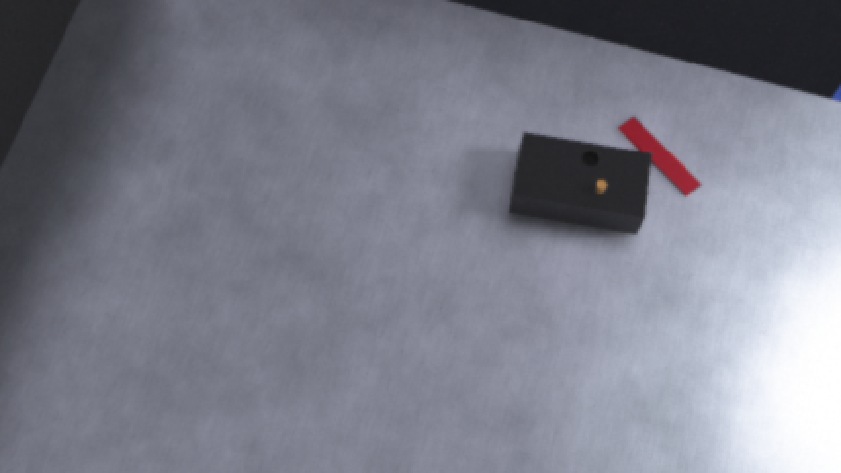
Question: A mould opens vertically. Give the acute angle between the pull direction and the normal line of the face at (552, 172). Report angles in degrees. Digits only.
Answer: 0

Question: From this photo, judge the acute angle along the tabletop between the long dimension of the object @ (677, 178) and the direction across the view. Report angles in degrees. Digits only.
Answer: 51

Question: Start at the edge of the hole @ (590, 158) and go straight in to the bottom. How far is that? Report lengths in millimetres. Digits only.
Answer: 10

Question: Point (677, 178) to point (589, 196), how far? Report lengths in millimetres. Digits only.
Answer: 104

